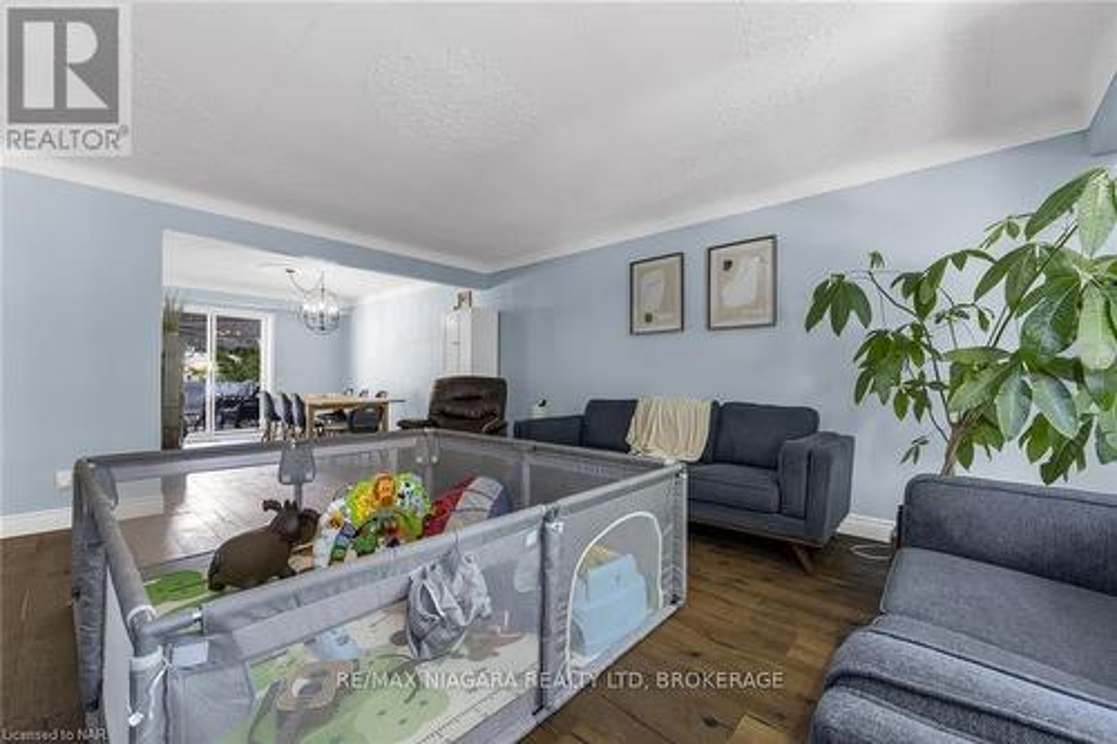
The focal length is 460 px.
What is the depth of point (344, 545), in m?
1.814
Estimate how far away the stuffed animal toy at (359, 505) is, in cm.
190.8
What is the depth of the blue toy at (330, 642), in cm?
99.0
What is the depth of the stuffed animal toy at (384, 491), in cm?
196.2
